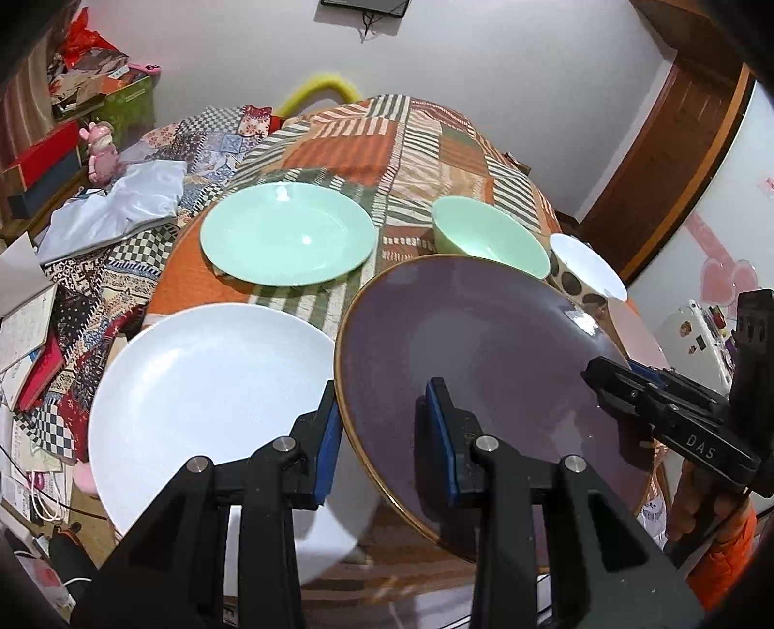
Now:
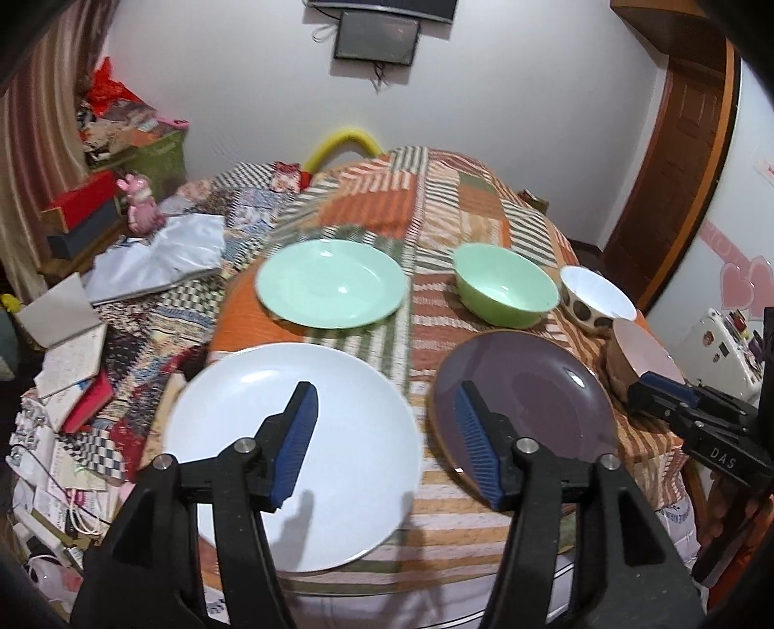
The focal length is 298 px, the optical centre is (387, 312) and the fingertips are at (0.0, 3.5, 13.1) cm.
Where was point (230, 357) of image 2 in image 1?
[164, 321]
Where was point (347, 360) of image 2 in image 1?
[296, 325]
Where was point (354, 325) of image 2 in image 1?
[310, 282]
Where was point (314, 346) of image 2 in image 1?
[258, 308]
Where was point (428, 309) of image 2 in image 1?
[398, 266]
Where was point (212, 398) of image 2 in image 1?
[142, 369]
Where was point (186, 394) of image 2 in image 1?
[109, 368]
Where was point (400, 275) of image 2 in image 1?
[368, 225]
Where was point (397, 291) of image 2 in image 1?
[364, 243]
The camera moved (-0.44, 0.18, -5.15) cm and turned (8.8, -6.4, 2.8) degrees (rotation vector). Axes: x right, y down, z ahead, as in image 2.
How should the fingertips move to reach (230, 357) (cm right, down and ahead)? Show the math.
Match in image 1: (164, 321)
Lens distortion: too large to triangulate
Estimated depth ~ 23.7 cm
Right of the camera ~ -14.0 cm
Down from the camera ~ 4.0 cm
Offset = (right, down, depth) - fingertips = (-14.0, 4.0, 23.7) - (0.0, 3.5, 13.1) = (-14.0, 0.5, 10.6) cm
Between the fingers? no
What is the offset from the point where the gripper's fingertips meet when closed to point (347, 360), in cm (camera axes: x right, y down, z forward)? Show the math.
Match in image 1: (296, 325)
Lens distortion: too large to triangulate
Estimated depth ~ 26.2 cm
Right of the camera = (x - centre x) * depth / focal length = (347 - 387) * 26.2 / 298 = -3.5 cm
Down from the camera = (y - centre y) * depth / focal length = (360 - 312) * 26.2 / 298 = 4.2 cm
Offset = (right, down, depth) - fingertips = (-3.5, 4.2, 26.2) - (0.0, 3.5, 13.1) = (-3.5, 0.7, 13.1) cm
Between the fingers? no
